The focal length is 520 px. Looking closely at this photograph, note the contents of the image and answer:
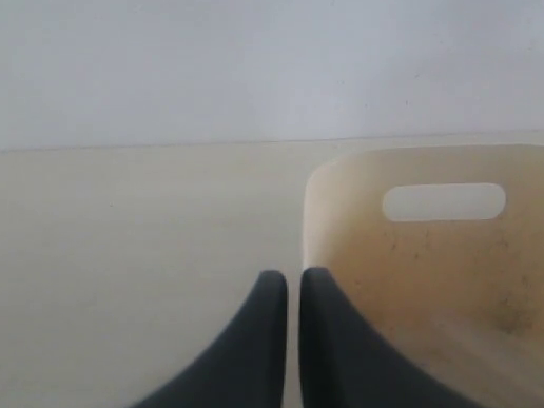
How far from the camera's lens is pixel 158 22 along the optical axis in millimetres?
638

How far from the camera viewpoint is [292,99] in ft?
2.261

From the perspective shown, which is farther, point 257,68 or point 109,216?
point 257,68

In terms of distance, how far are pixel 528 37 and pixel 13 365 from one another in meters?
0.654

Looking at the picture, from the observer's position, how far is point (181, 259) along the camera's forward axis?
1.609ft

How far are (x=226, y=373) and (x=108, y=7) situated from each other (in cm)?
64.1

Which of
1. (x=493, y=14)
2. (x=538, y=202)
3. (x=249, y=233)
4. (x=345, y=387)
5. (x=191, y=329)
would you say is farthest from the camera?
(x=493, y=14)

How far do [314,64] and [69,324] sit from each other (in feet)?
1.390

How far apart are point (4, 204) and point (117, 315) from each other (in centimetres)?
26.6

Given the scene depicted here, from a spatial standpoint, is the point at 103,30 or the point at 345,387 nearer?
the point at 345,387

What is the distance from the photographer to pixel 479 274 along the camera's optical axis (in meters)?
0.373

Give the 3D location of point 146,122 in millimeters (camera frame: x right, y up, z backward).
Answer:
(-171, 110, -711)

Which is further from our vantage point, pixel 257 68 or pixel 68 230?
pixel 257 68

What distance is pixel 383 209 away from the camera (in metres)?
0.351

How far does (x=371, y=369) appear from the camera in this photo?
7.5 cm

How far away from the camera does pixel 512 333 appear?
38.2cm

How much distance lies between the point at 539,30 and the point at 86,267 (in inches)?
23.28

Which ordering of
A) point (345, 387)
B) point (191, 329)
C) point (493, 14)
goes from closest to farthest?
1. point (345, 387)
2. point (191, 329)
3. point (493, 14)

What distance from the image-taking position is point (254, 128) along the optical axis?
2.339 ft

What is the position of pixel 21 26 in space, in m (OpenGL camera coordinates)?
(-0.303, 0.215, -0.644)

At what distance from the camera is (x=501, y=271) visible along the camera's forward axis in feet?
1.214

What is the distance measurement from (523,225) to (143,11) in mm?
495

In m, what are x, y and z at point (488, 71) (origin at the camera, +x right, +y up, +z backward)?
(0.282, 0.173, -0.664)
